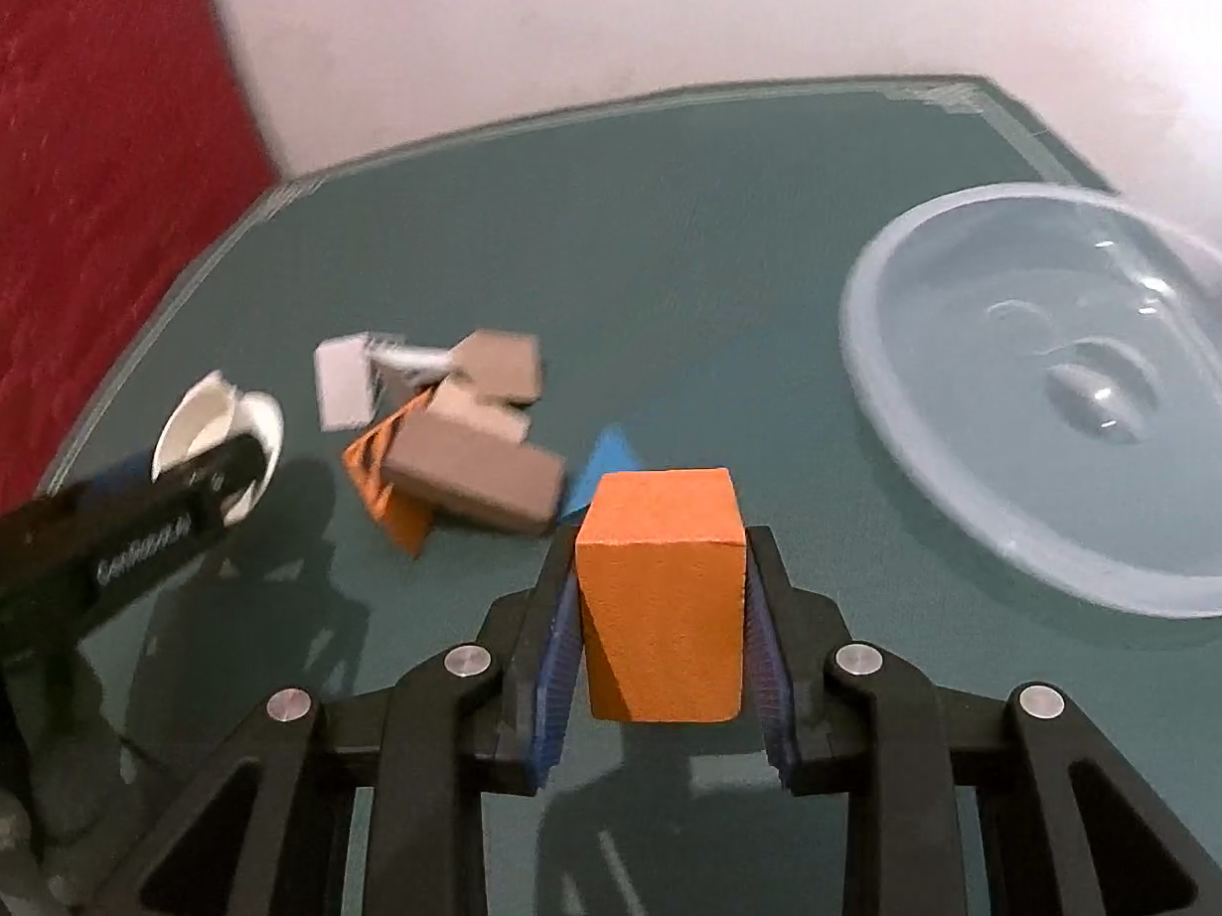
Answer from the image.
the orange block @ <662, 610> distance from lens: 3.9in
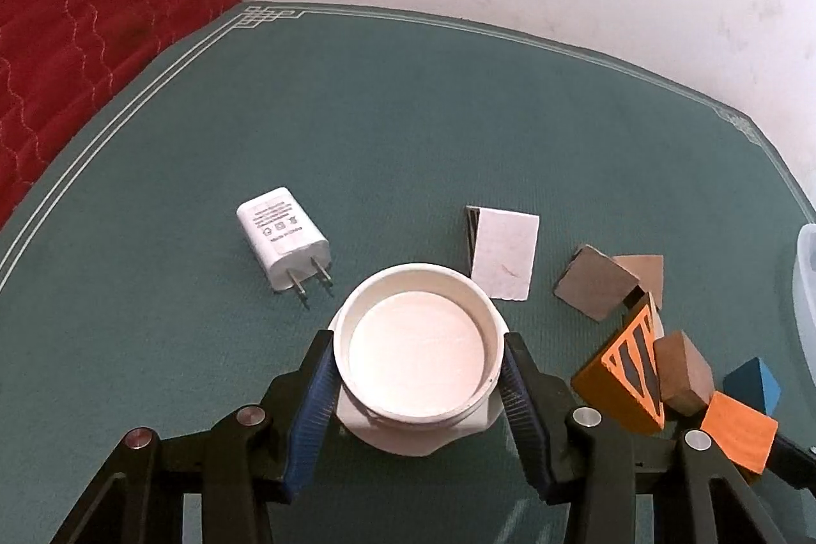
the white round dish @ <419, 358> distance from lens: 4.4in
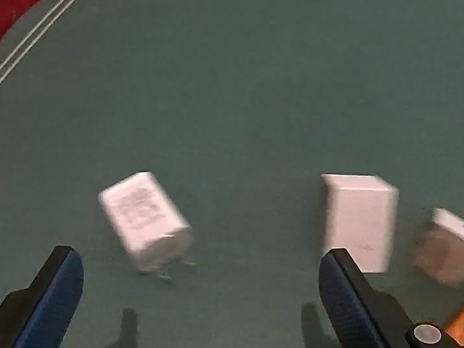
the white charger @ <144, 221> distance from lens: 7.2in
